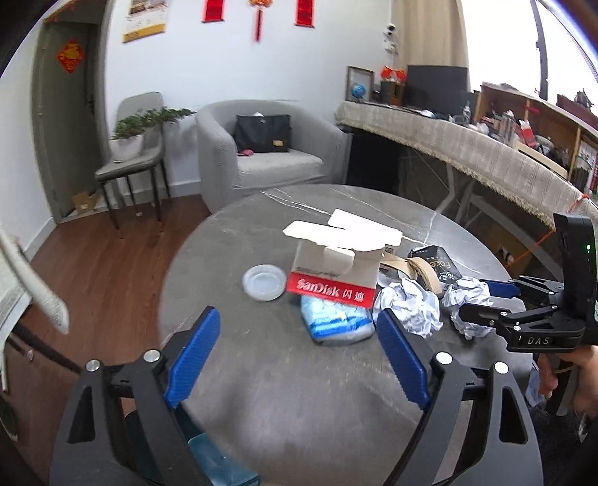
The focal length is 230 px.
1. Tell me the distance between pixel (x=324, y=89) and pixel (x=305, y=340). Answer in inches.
68.6 in
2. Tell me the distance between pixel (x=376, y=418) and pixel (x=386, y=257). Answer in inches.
6.1 in
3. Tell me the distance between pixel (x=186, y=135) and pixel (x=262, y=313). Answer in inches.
62.2 in
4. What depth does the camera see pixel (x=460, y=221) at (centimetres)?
103.8 cm
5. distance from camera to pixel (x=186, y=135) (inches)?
52.0 in
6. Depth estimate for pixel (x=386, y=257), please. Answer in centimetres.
22.6 cm
